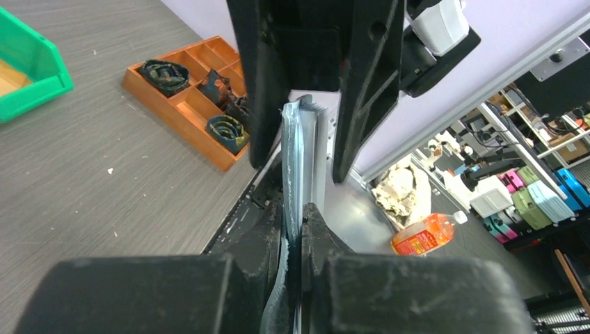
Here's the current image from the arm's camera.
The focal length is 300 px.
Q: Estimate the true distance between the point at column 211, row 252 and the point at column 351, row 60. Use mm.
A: 430 mm
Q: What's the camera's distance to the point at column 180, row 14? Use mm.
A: 845 mm
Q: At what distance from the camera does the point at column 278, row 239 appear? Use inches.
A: 3.8 in
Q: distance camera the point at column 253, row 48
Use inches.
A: 6.6 in
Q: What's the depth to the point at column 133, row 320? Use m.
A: 0.030 m
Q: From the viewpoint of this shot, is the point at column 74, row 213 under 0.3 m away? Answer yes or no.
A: no
